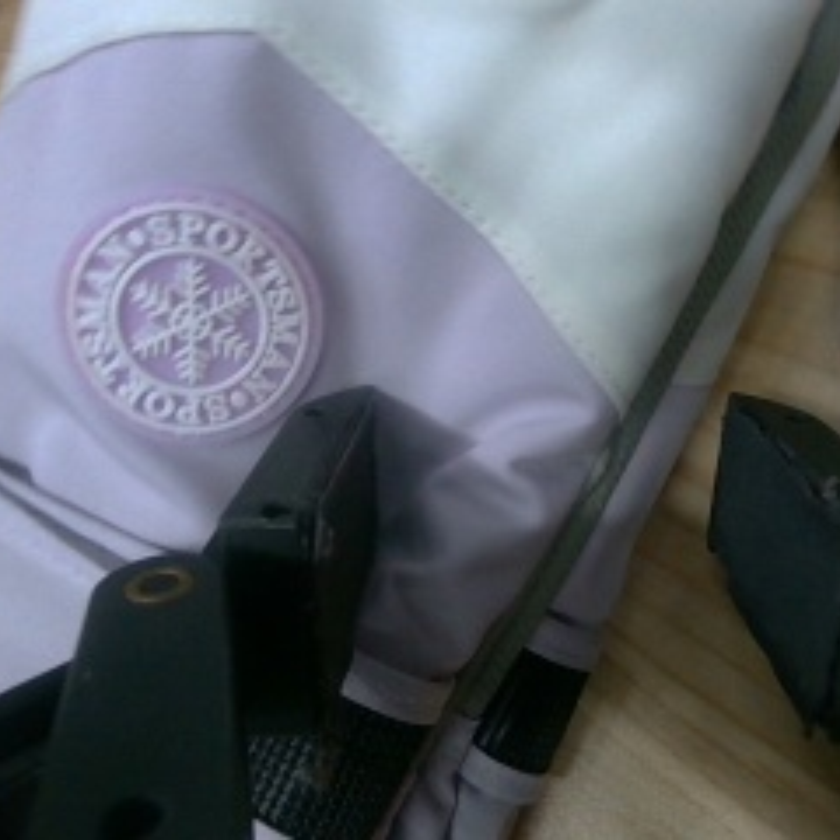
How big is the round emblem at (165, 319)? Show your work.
Real size ~ 3.1 cm
Edge pixels: (72, 333), (318, 298)
Size in the image = sqrt((318 - 72)**2 + (333 - 298)**2) = 248 px
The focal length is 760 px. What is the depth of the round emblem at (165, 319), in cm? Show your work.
Distance from the camera = focal length * real size / size in the image = 760 * 3.1 / 248 = 9.5 cm
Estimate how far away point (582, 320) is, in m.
0.089
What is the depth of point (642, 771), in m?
0.112
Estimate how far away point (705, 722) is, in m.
0.110
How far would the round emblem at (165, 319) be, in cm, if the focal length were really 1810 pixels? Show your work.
Distance from the camera = focal length * real size / size in the image = 1810 * 3.1 / 248 = 22.6 cm
